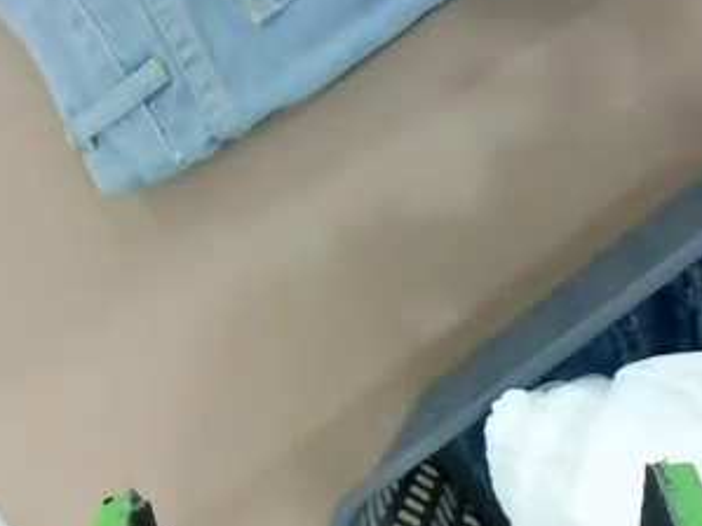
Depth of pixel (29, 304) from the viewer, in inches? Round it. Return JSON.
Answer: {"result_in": 17}
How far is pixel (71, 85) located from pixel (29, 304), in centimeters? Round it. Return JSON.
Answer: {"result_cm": 12}
